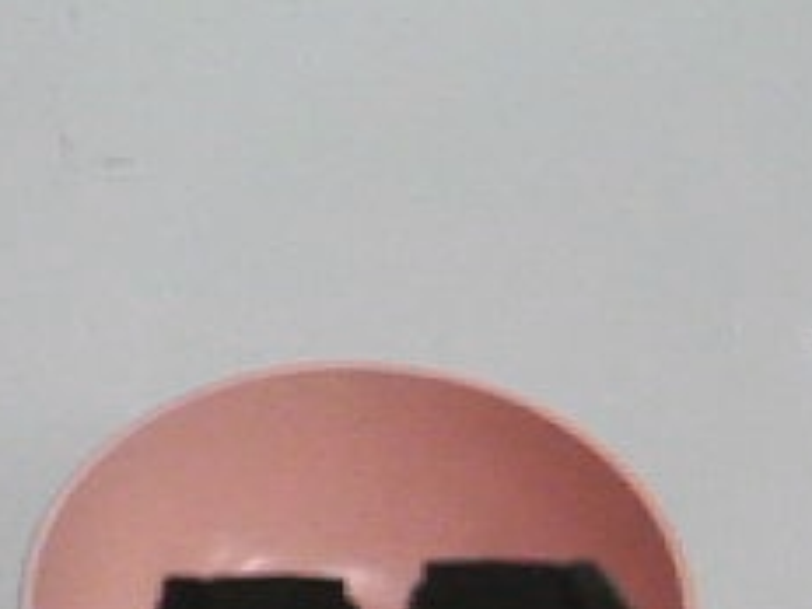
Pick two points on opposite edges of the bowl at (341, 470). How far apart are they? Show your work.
Actual span ≈ 13.4 cm
Edge pixels: (27, 583), (647, 492)
Span in pixels = √((647 − 27)² + (583 − 492)²) = 627 px
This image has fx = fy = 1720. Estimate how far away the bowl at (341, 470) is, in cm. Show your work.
Distance = focal length × actual span / span in pixels = 1720 × 13.4 / 627 = 36.8 cm
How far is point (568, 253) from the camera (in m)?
0.544
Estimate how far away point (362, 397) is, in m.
0.402
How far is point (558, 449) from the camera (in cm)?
38.8
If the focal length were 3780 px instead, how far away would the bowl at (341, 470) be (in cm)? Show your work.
Distance = focal length × actual span / span in pixels = 3780 × 13.4 / 627 = 80.8 cm
